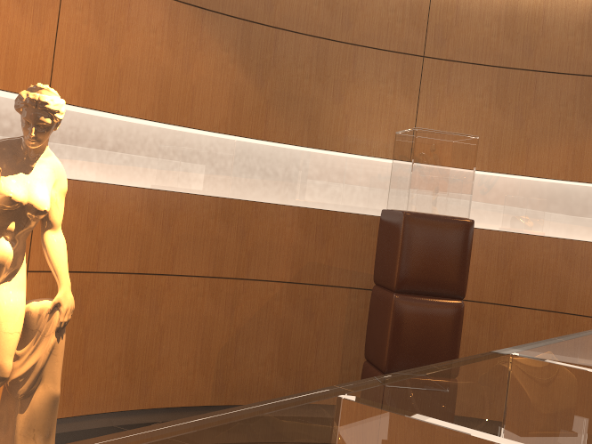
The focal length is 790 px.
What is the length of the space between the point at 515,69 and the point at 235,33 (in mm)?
2016

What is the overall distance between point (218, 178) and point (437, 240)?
1.43m

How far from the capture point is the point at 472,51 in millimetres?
5540

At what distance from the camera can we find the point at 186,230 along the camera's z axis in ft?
16.2

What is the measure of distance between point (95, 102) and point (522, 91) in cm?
295

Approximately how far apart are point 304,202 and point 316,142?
1.35 ft

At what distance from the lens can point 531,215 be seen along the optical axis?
555cm

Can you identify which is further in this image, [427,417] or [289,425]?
[427,417]

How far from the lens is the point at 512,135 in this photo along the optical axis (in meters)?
5.55

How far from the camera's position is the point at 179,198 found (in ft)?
16.0

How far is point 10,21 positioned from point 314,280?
255 centimetres

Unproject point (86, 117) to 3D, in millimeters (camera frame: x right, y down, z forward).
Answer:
(-1168, -582, 4392)

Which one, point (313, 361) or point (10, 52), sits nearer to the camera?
point (10, 52)

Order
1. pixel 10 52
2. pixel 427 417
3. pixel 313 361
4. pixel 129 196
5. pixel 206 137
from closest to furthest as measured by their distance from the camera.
pixel 427 417 → pixel 10 52 → pixel 129 196 → pixel 206 137 → pixel 313 361

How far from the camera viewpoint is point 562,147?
5.51 metres

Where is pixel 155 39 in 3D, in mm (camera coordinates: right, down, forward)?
(-836, -1085, 4662)

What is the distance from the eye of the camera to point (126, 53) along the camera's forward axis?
179 inches

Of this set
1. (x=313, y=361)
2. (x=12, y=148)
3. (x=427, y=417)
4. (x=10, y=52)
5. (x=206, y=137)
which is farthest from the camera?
(x=313, y=361)

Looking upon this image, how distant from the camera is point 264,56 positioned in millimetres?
5125

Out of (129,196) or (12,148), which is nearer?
(12,148)

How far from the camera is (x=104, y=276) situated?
4.59m

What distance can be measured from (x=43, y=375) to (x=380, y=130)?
291cm

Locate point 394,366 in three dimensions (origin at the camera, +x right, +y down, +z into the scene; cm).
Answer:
(58, 85, 466)
